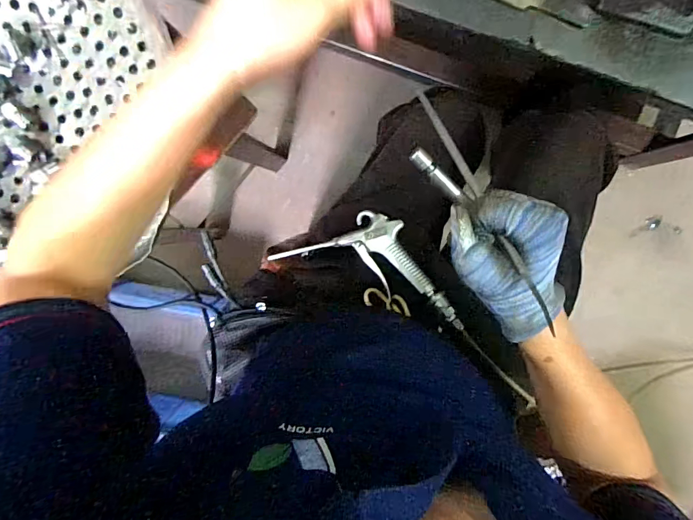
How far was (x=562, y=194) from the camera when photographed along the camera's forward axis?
460mm

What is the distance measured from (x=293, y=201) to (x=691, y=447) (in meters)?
1.169

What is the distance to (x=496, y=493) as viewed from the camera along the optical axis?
38.0 centimetres

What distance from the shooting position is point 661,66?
0.354m

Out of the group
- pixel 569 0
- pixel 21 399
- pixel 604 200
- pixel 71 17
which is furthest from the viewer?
pixel 604 200

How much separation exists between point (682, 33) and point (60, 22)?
23.60 inches

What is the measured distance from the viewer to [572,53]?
36.0cm

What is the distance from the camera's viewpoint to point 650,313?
965 millimetres

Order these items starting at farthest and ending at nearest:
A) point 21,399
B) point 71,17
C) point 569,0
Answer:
point 71,17 > point 569,0 > point 21,399

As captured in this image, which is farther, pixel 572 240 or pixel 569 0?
pixel 572 240

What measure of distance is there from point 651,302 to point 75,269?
1146mm

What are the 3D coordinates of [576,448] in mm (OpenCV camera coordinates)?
(195, 159, 336)

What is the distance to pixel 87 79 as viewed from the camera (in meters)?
0.459

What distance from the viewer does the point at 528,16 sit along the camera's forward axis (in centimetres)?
35.6

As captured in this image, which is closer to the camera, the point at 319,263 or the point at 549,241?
the point at 549,241

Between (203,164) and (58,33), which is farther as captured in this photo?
(203,164)

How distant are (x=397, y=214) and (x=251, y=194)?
557 millimetres

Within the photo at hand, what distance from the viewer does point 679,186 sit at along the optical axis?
86.4cm

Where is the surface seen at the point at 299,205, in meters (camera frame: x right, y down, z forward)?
(-0.109, -0.128, 0.988)

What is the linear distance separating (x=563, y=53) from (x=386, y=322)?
0.322 metres

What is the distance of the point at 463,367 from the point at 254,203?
67.3 centimetres

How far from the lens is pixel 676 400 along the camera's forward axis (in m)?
0.987

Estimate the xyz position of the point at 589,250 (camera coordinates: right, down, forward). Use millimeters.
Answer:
(586, -23, 954)
